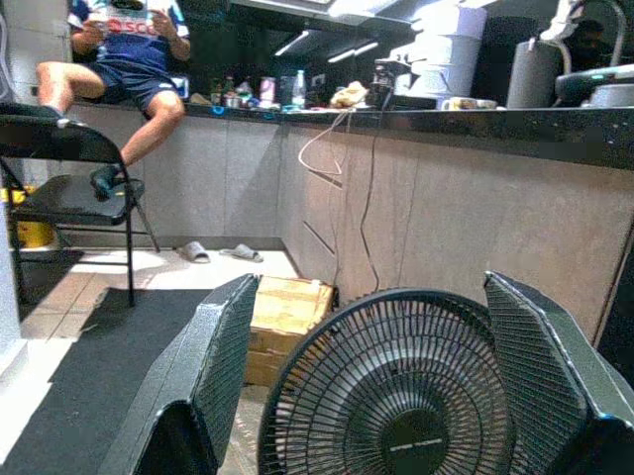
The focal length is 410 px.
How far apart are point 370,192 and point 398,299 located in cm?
69.5

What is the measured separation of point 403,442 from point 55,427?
0.897m

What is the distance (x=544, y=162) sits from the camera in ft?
1.868

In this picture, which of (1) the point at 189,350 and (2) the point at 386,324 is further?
(2) the point at 386,324

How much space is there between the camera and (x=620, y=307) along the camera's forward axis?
16.30 inches

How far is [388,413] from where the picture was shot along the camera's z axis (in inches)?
17.24

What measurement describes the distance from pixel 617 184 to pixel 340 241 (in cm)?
89.8

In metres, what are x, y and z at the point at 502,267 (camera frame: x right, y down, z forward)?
(0.288, 0.050, 0.638)

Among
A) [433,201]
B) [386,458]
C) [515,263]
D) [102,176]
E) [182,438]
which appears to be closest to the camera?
[182,438]

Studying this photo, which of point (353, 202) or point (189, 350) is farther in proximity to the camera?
point (353, 202)

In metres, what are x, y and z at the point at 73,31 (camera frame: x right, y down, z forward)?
(-1.029, -0.857, 1.688)

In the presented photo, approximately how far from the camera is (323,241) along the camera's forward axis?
1493 millimetres

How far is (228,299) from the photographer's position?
0.313 ft

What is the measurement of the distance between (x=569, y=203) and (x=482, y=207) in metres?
0.167

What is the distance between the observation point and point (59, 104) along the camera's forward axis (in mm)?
1388

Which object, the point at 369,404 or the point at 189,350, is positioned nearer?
the point at 189,350

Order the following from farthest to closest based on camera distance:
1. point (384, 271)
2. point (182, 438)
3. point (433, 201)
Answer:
point (384, 271)
point (433, 201)
point (182, 438)

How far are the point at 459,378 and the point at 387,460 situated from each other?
4.64 inches

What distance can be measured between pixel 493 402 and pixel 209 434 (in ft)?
1.518

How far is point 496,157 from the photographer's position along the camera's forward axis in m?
0.660

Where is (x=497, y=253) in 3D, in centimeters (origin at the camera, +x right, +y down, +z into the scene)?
(28.5, 2.8, 64.9)

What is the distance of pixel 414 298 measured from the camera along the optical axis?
0.445m

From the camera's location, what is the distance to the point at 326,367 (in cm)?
42.9
